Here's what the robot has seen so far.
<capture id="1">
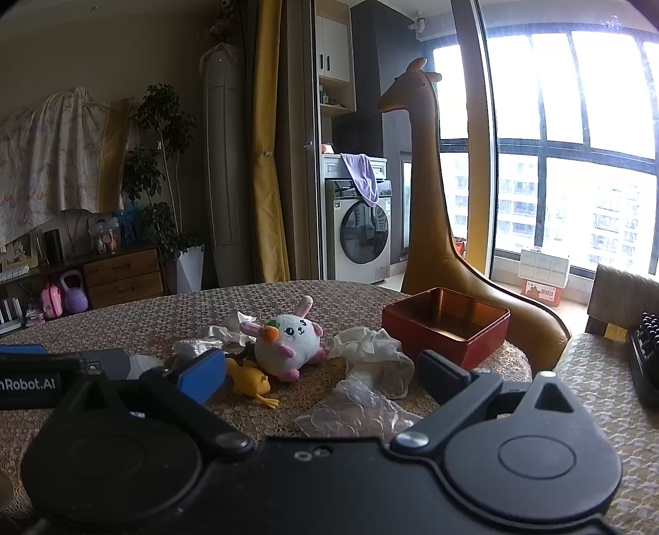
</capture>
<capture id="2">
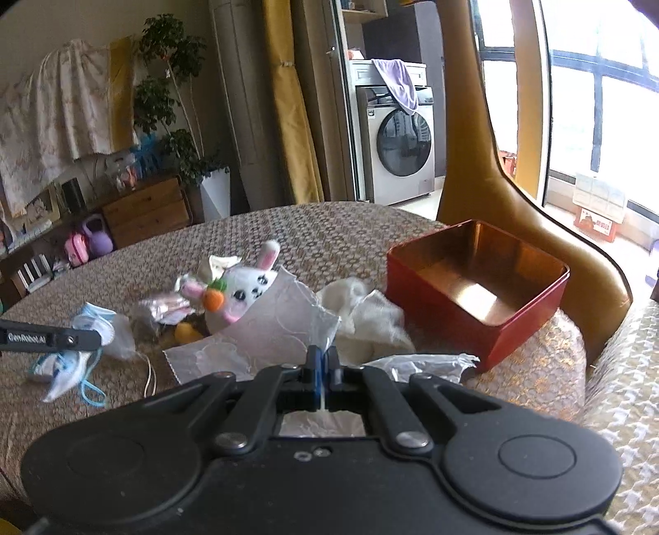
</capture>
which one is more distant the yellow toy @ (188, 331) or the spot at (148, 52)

spot at (148, 52)

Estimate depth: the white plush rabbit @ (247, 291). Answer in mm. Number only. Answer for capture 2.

313

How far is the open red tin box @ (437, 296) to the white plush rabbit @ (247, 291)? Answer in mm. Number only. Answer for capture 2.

193

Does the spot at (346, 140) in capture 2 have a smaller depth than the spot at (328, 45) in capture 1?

Yep.

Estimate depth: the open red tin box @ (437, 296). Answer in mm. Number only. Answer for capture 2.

291

